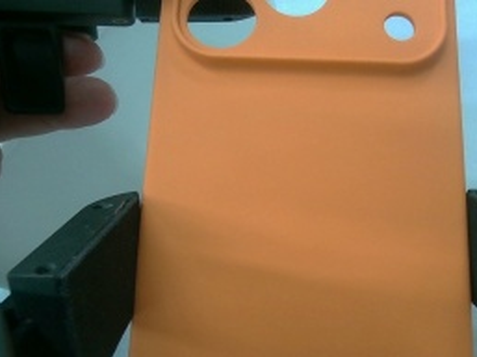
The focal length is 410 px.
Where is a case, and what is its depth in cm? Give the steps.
Position in the image: (297, 231)
Endpoints: (143, 223), (464, 223)
Size in pixels = 464 - 143 = 321 px
True size ≈ 6.4 cm
Distance from the camera = focal length * true size / size in pixels = 410 * 6.4 / 321 = 8.2 cm
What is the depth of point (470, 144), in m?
0.173
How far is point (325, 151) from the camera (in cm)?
8.2
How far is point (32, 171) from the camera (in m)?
0.198
